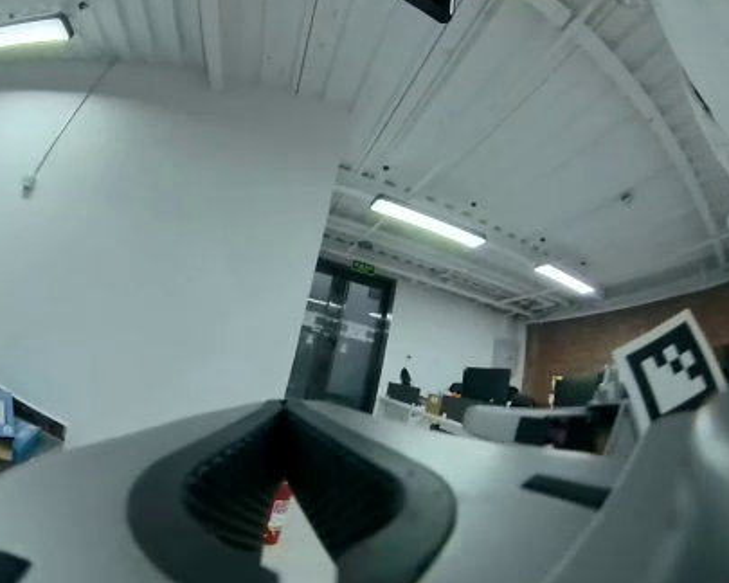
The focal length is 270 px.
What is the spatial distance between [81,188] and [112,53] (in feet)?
4.165

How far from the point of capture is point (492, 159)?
210.0 centimetres

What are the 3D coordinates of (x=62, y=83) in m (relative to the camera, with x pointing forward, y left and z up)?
(0.868, 2.148, 1.590)

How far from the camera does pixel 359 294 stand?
4.467m

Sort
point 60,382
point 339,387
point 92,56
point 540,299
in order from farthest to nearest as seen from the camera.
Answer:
point 540,299 → point 339,387 → point 92,56 → point 60,382

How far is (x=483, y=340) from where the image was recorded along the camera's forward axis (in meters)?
5.161

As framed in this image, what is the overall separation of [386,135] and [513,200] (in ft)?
4.700

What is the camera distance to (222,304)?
4.032ft

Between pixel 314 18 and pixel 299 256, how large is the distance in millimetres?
1415

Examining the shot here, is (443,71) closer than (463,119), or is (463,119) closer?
(443,71)

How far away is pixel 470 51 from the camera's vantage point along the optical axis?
4.163ft

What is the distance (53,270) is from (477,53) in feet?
8.887

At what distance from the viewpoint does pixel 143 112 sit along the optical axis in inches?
45.20

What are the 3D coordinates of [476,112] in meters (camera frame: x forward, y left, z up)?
(1.692, -0.836, 1.205)

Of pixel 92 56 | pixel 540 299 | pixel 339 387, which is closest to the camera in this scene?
pixel 92 56

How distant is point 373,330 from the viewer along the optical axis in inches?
175.79

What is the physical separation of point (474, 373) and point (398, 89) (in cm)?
266.1

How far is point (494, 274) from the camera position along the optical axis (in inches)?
156.60

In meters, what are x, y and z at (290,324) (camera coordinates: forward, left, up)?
(1.370, 0.375, -0.178)

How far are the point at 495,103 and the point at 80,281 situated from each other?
2746 millimetres

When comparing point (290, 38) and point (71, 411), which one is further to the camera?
point (290, 38)

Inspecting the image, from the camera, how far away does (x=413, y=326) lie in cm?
457.7

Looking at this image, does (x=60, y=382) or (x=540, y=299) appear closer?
(x=60, y=382)
